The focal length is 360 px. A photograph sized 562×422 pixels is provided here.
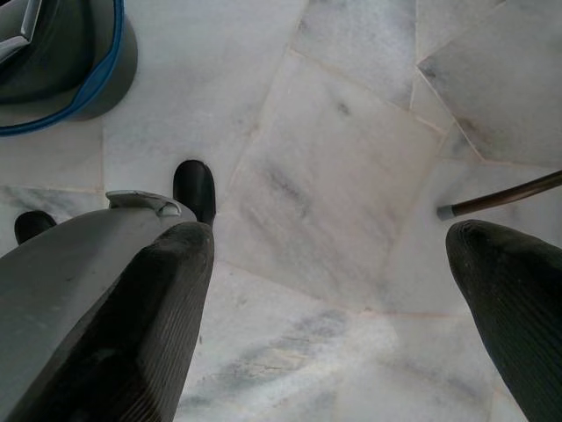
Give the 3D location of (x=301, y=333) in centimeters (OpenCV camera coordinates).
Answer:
(4.2, 23.0, 66.2)

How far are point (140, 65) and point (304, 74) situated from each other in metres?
0.272

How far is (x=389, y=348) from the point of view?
685 mm

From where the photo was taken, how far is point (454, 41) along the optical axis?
613mm

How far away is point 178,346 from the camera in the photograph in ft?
0.239

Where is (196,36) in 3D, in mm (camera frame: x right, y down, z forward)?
(-136, -284, 580)

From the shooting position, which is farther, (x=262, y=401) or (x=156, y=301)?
(x=262, y=401)

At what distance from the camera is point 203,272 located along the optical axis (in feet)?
0.288

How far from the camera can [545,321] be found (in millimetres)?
64

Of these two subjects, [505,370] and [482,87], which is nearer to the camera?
[505,370]

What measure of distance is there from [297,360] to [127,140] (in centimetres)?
50.0

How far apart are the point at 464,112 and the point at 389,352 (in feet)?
1.541

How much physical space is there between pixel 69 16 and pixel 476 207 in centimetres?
62.2

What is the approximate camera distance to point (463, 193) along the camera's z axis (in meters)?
0.658

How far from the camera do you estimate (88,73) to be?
1.357 feet

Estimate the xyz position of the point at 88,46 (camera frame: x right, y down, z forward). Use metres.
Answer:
(-0.209, -0.179, 0.387)

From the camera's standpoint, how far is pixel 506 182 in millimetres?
662

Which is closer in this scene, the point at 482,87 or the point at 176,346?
the point at 176,346

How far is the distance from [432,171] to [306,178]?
9.14 inches

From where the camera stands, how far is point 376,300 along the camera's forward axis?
66.8cm

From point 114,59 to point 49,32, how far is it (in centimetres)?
10.9
